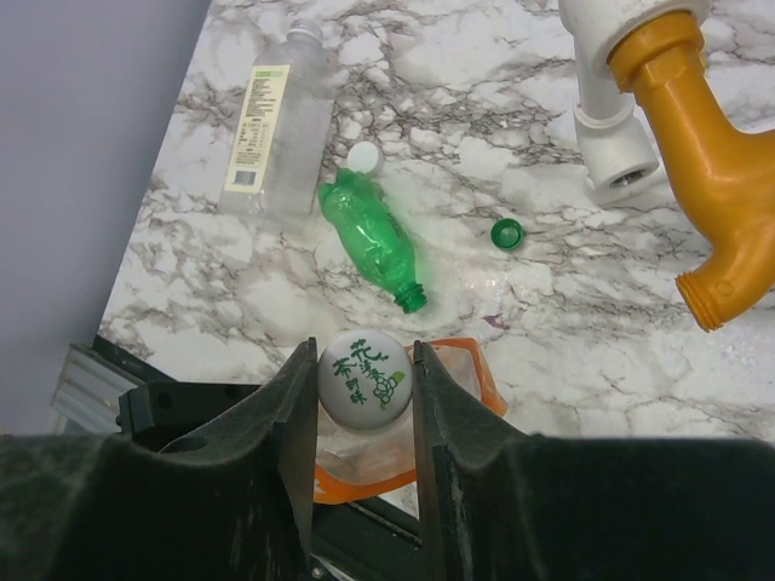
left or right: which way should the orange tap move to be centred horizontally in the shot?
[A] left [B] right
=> A
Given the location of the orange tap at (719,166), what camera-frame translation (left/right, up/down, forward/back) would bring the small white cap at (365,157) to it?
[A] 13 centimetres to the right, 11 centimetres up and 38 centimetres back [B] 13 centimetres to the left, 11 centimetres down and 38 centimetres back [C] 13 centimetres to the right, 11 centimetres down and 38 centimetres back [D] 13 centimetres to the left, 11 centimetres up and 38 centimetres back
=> C
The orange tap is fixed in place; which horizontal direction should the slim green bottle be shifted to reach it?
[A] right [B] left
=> A
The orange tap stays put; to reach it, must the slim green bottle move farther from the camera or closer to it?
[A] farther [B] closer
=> B
